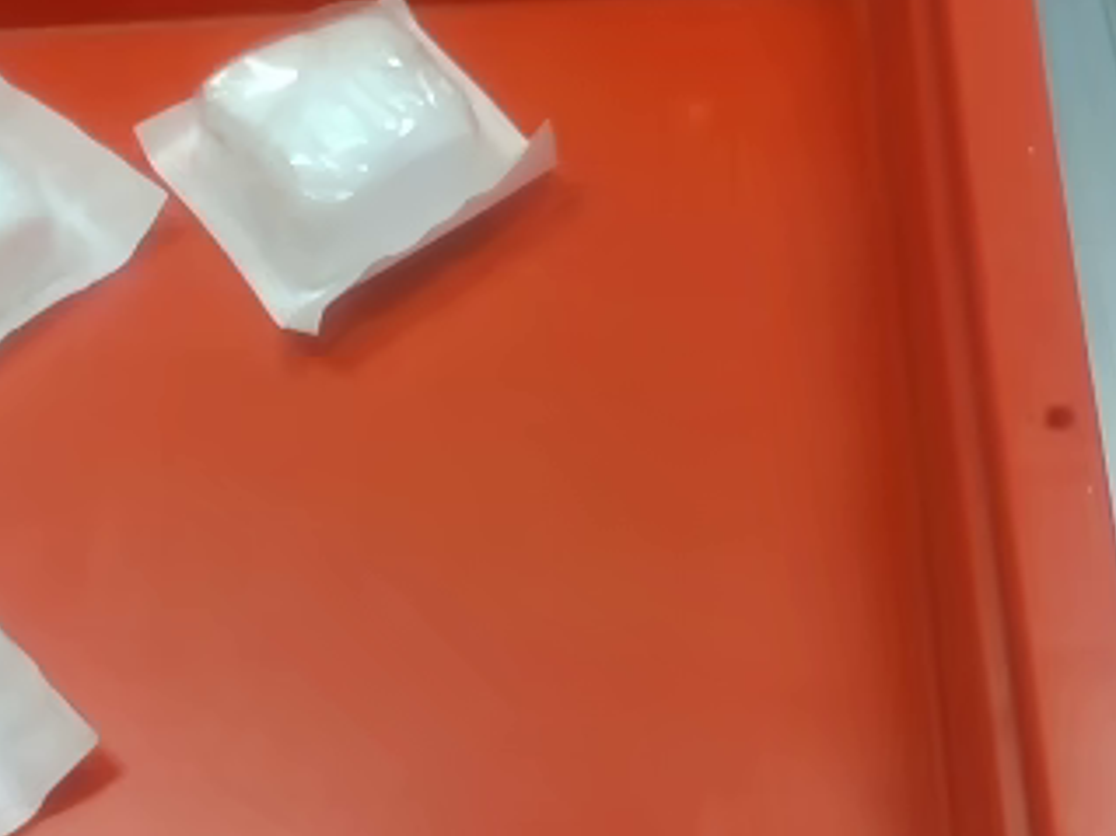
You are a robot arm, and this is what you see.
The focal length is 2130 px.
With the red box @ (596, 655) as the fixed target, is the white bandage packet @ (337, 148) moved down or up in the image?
Down
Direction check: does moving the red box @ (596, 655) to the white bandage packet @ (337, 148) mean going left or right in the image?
Left
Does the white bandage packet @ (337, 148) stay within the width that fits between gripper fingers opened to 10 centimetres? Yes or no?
Yes
